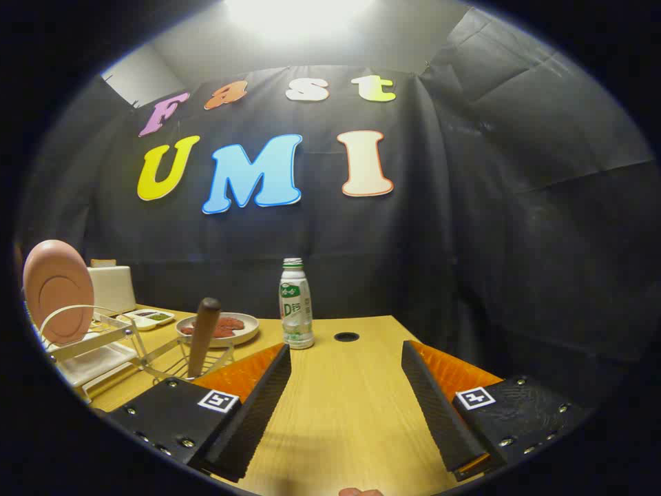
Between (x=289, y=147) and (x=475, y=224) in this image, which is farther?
(x=289, y=147)

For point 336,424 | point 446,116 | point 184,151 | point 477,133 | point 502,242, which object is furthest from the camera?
point 184,151

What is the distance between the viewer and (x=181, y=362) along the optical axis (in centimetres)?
24.5

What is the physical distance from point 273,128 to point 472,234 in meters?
0.784

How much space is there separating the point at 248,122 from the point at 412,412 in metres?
1.002

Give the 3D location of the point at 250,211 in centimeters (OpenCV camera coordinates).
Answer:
(-24.7, -13.0, 65.6)

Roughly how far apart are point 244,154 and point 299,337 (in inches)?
26.81

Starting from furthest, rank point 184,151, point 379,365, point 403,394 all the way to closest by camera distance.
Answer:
point 184,151 → point 379,365 → point 403,394

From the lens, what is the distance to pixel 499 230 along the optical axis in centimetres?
46.0

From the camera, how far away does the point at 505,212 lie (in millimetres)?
442

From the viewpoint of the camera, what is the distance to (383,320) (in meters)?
0.471

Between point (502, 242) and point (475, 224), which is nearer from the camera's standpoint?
point (502, 242)

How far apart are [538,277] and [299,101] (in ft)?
3.374

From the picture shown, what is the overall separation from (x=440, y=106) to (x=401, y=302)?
86.2 cm

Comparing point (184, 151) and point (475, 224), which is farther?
point (184, 151)

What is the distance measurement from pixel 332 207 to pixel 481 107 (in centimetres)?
63.7

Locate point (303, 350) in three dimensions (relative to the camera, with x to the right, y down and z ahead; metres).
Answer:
(-0.048, 0.190, 0.332)

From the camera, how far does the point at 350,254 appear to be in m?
0.650

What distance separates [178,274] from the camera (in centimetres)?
60.8

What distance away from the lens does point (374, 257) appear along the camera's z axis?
0.651 metres

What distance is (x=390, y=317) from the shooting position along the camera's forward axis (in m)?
0.496

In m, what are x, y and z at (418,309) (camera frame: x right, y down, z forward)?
(0.271, 0.218, 0.635)

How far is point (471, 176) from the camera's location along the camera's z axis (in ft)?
1.796
